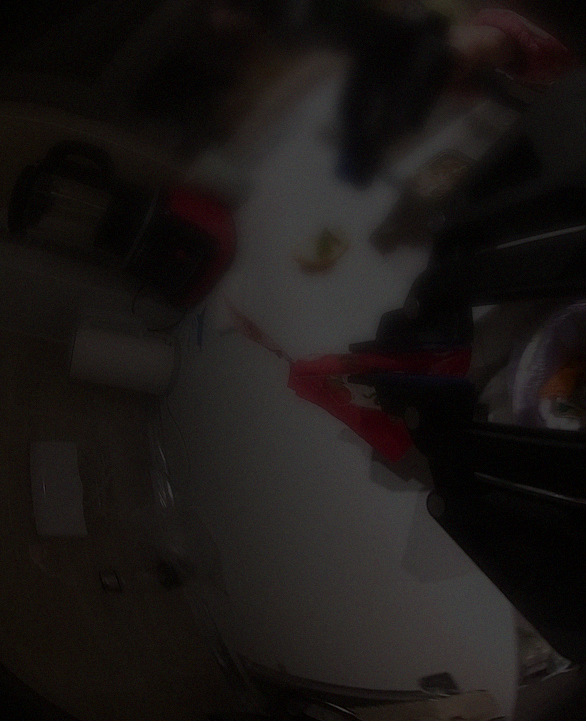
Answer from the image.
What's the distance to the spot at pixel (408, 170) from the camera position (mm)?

Maybe 277 millimetres.

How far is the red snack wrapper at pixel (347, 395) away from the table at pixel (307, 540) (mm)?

That's roughly 264 millimetres.

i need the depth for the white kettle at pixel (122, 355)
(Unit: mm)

I'd estimate 494 millimetres.

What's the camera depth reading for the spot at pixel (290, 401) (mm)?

It's roughly 351 millimetres from the lens.

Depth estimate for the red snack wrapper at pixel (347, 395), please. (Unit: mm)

Depth: 125 millimetres.

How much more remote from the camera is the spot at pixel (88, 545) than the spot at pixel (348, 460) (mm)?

Something like 56 millimetres.

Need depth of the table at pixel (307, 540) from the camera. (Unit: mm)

Estimated at 294 millimetres.

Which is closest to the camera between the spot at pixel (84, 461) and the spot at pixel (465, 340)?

That's the spot at pixel (465, 340).

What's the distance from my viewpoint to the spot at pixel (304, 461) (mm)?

Its depth is about 320 millimetres.

